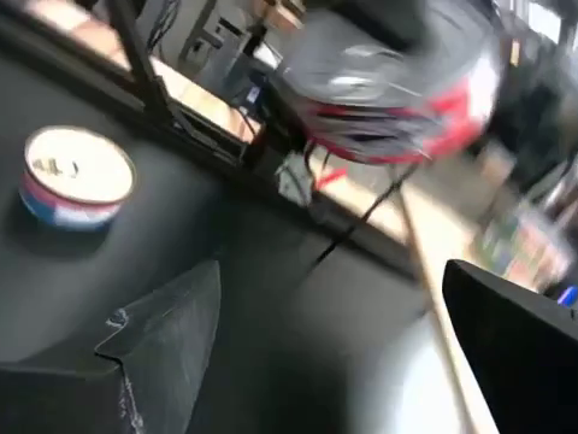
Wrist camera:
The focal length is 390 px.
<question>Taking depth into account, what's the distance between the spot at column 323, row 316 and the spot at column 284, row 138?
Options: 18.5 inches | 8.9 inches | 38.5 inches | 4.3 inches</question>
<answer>8.9 inches</answer>
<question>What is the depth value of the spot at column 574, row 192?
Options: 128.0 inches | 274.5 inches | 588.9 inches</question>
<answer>128.0 inches</answer>
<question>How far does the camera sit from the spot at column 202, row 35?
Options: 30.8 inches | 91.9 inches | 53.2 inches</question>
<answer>91.9 inches</answer>
